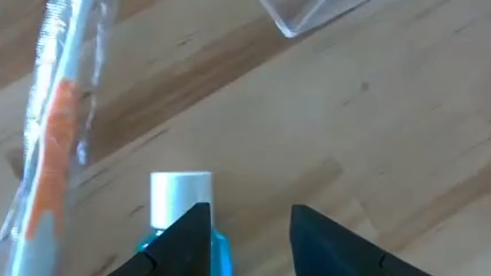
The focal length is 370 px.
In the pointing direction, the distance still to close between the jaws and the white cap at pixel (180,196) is 0.034 m.
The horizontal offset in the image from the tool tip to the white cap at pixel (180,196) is 0.023 m left.
